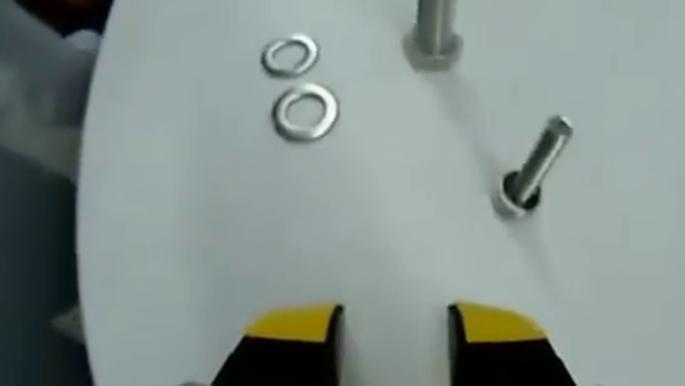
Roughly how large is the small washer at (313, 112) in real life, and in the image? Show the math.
Actual size ≈ 3.5 cm
Endpoints: (274, 112), (337, 112)
Size in the image = 337 - 274 = 63 px
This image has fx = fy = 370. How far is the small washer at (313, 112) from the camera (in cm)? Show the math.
Distance = focal length × actual size / size in the image = 370 × 3.5 / 63 = 20.6 cm
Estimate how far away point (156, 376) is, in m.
0.119
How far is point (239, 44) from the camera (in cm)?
22.9
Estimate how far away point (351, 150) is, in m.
0.181
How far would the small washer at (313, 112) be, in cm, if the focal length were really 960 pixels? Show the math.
Distance = focal length × actual size / size in the image = 960 × 3.5 / 63 = 53.3 cm
